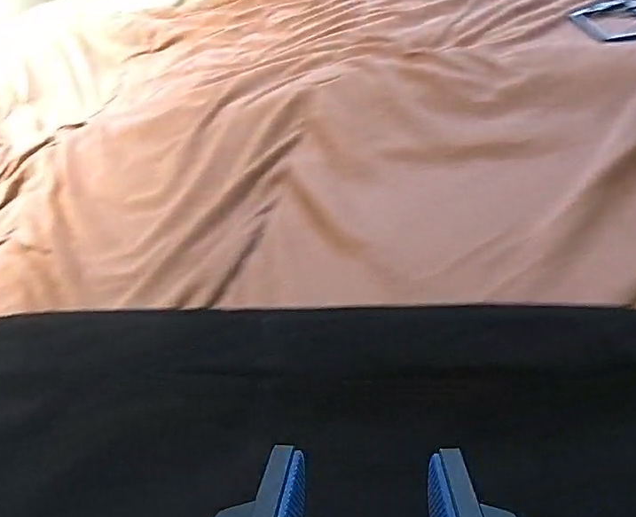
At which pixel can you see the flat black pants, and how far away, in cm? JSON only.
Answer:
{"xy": [459, 383], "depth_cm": 24.3}

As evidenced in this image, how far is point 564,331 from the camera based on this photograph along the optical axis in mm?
245

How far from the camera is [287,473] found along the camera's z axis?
105mm

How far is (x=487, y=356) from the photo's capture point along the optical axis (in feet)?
0.81

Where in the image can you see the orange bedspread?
[415,152]

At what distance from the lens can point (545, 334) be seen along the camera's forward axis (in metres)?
0.25

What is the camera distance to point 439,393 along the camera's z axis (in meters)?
0.24

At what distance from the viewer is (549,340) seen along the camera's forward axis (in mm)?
244

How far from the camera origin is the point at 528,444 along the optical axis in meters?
0.22
